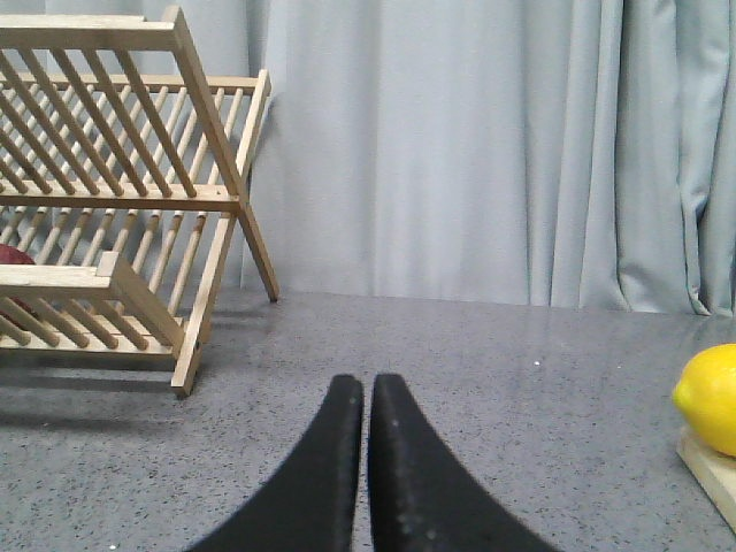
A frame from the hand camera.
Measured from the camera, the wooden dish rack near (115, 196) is 51 cm away.
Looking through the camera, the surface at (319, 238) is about 72 cm away.
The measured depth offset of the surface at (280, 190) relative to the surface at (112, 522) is 42 cm.
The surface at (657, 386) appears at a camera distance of 47 cm.
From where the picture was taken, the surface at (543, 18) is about 66 cm away.
